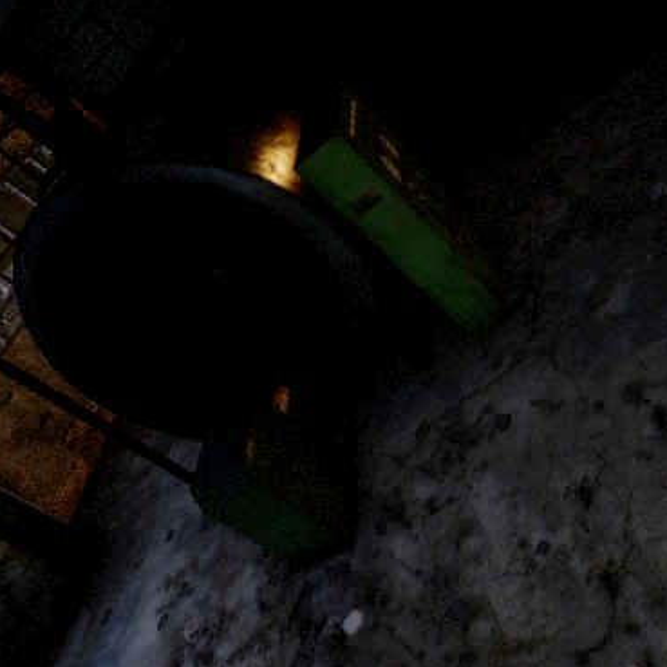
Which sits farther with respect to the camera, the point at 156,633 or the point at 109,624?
the point at 109,624

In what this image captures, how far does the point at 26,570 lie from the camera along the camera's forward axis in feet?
26.4

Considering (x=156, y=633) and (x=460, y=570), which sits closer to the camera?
(x=460, y=570)

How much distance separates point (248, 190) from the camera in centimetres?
469

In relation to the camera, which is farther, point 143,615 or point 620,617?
point 143,615

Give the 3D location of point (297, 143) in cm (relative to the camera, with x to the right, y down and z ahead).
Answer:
(-35, -184, 537)

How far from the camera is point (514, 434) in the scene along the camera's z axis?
4717 mm

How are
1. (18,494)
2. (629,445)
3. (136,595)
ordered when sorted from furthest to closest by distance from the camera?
1. (18,494)
2. (136,595)
3. (629,445)

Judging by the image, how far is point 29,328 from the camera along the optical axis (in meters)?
5.86

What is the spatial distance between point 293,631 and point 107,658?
3263mm

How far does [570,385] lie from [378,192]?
7.01 feet

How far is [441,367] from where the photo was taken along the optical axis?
19.1ft

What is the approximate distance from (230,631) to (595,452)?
3.84 metres

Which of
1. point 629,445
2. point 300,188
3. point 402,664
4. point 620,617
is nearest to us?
point 620,617

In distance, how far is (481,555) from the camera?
4.32 meters

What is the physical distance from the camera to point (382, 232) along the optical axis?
493cm

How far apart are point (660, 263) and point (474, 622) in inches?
119

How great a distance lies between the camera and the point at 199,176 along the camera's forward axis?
4.62m

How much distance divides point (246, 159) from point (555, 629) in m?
3.96

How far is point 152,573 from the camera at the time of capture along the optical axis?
7.52 metres

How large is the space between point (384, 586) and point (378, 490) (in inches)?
34.4

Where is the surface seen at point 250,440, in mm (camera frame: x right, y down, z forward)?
(-714, 867, 4966)

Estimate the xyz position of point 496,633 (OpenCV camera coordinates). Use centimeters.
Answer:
(103, 189, 393)
